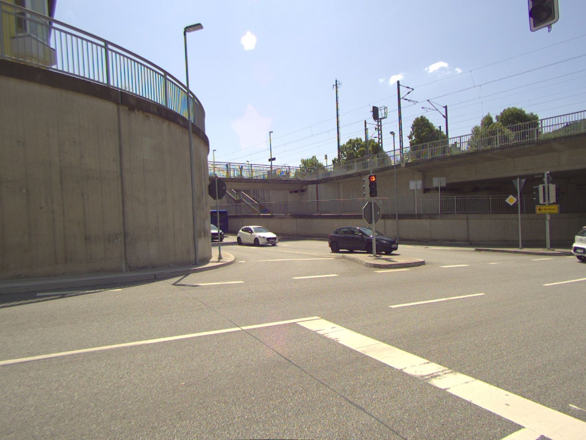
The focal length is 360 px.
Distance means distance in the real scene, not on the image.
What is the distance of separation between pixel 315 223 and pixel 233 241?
8.70 meters

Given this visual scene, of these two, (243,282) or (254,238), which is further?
(254,238)

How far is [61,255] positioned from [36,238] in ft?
2.13

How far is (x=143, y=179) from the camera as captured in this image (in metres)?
10.8

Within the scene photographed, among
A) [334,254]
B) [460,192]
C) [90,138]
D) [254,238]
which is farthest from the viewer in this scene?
[460,192]

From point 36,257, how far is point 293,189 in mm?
33280

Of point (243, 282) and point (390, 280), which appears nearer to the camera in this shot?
point (243, 282)

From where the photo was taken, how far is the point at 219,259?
14.5 meters

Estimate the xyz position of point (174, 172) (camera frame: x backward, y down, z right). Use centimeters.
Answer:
(-1236, -158, -413)

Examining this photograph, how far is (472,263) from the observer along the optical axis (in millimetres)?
13453

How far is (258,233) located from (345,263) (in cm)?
1451

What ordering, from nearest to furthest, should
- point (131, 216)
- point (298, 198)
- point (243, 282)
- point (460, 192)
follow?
point (243, 282) → point (131, 216) → point (460, 192) → point (298, 198)

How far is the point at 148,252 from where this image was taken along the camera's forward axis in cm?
1087

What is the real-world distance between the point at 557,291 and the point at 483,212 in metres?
20.5

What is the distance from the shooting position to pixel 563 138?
71.4ft

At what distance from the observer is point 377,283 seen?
8681 millimetres

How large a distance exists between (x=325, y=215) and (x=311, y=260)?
64.0ft

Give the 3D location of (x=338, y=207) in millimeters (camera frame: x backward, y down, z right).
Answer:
(-36981, -1190, 4636)

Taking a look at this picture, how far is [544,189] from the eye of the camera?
33.2m

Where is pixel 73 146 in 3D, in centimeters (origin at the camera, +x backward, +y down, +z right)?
(-888, -179, -554)

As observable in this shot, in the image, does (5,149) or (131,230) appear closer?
(5,149)

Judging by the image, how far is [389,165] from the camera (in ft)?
99.4

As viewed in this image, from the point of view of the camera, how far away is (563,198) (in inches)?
1278
